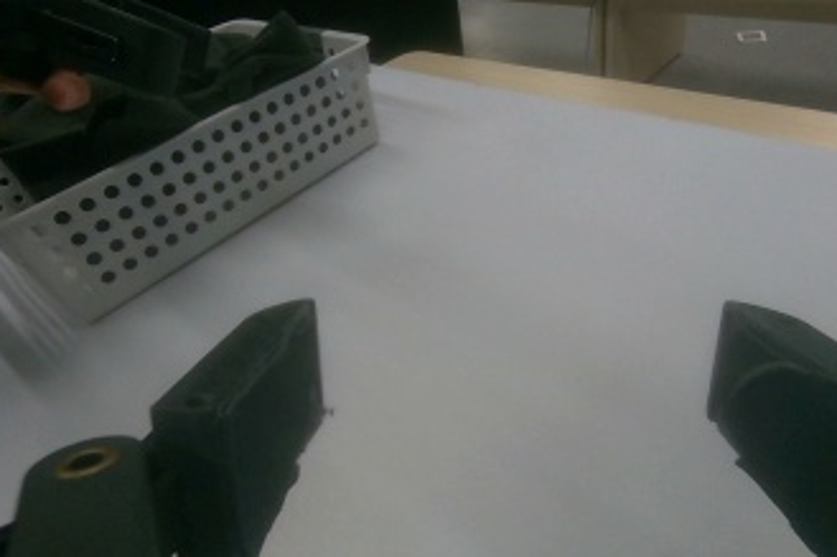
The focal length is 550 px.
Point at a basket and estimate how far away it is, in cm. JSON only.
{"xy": [100, 240], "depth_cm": 33.4}
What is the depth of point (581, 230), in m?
0.354
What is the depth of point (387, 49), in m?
1.089
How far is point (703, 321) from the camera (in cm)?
28.5
